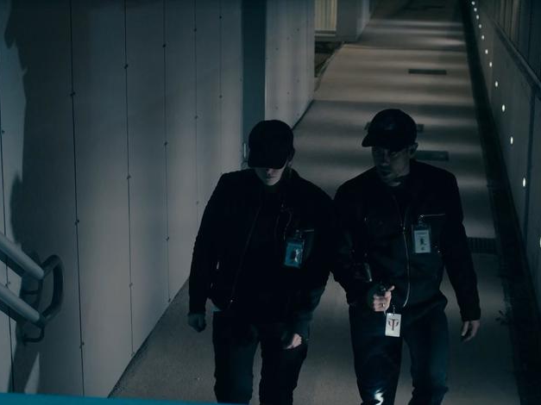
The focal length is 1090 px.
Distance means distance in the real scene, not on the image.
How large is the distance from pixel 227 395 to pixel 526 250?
16.3ft

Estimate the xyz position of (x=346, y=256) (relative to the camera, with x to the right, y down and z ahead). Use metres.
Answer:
(0.35, 0.25, 4.95)

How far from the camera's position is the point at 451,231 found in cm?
500

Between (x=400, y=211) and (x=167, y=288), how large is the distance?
10.8ft

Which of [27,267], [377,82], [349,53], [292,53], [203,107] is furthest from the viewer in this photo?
[349,53]

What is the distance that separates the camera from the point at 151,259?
7.26 m

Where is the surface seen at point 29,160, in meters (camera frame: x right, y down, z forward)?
(-1.07, -0.19, 4.88)

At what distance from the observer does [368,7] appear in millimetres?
32225

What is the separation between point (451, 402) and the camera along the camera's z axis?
20.9 feet

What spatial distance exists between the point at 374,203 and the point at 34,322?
1.58 metres

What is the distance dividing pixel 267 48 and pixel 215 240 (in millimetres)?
7543

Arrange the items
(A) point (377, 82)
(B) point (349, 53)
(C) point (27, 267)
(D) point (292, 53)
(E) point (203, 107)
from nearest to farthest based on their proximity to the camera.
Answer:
(C) point (27, 267) < (E) point (203, 107) < (D) point (292, 53) < (A) point (377, 82) < (B) point (349, 53)

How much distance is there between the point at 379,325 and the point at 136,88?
8.09 ft

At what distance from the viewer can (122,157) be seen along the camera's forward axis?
640 cm

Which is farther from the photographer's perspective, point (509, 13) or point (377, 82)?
point (377, 82)

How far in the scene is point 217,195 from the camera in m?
4.87

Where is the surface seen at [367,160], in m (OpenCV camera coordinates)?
(1.23, -0.53, 13.78)

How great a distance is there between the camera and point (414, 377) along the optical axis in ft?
16.7

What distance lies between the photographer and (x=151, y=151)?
706 centimetres

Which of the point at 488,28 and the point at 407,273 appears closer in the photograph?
the point at 407,273

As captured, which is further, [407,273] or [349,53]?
[349,53]

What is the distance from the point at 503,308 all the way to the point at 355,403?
7.24ft

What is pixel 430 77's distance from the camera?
70.9 ft
